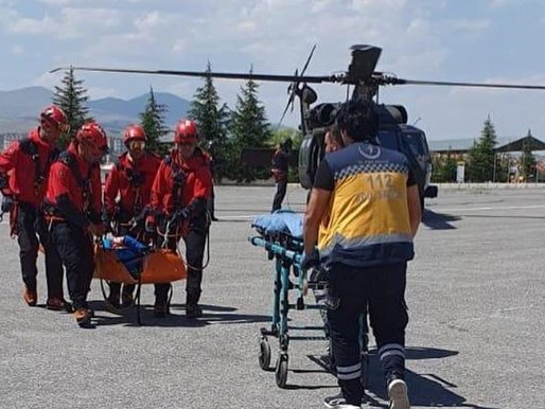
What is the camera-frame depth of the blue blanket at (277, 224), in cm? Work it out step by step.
Edges: (252, 219), (303, 228)
True span across the view: about 39.3 cm
Span in the image = sqrt((303 - 252)^2 + (228 - 219)^2) = 52 px
Focal length: about 960 px
Distance from the camera = focal length * true span / span in the image = 960 * 39.3 / 52 = 725.5 cm
